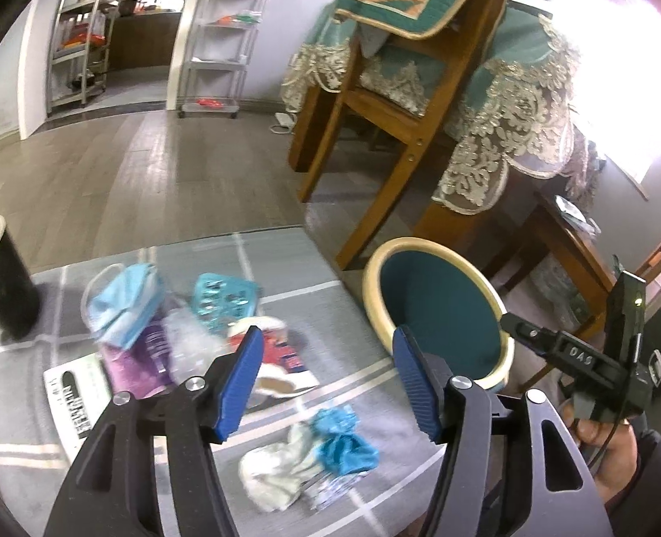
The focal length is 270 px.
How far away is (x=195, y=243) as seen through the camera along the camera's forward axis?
309 mm

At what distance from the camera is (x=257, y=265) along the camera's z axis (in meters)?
0.321

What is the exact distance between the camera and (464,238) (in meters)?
0.468

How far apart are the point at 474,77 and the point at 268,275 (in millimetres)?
488

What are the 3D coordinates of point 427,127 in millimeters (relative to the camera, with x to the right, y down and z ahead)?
(189, -272, 440)

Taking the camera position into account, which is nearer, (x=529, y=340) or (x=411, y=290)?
(x=529, y=340)

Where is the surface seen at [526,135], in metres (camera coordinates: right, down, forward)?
(0.312, -0.211, 0.298)

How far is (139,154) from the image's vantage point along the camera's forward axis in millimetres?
783

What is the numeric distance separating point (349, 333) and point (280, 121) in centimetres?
145.4

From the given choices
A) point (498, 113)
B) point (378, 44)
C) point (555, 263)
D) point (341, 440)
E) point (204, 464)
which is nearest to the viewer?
point (204, 464)

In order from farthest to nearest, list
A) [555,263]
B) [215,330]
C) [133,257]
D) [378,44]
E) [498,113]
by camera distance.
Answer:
[555,263]
[378,44]
[498,113]
[133,257]
[215,330]

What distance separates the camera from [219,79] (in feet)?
3.798

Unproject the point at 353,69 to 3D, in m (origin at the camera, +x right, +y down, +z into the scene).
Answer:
(0.062, -0.539, 0.577)

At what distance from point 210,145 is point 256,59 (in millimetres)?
727

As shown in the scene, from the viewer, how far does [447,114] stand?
1.325ft

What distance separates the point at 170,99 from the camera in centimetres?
111.5

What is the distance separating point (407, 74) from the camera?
0.467m

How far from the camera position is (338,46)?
619 millimetres

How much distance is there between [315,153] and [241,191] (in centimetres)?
34.0

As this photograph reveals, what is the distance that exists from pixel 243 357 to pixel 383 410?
20.7 centimetres

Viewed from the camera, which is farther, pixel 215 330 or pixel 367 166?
pixel 367 166

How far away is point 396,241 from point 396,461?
0.299 metres

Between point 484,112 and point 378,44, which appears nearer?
point 484,112
